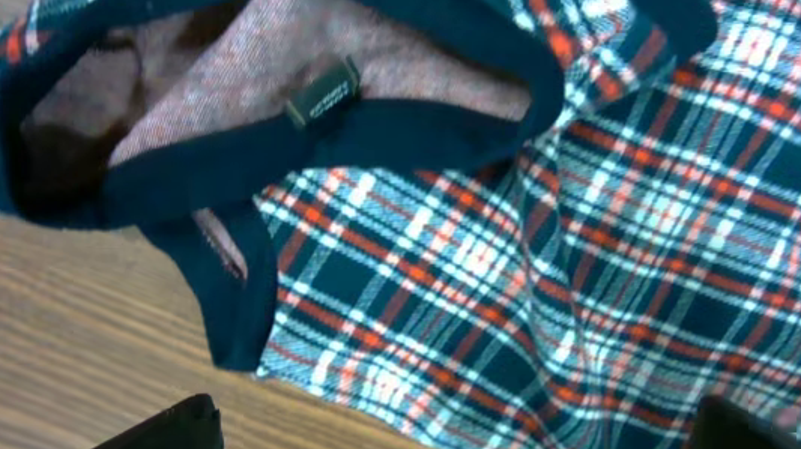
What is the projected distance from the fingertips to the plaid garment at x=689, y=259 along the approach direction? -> ~12.4 cm
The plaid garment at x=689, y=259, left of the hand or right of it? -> Right
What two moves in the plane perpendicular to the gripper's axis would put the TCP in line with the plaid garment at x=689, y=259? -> 10.4 cm to the right, 2.9 cm down
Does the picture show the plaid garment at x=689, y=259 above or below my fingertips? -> Above
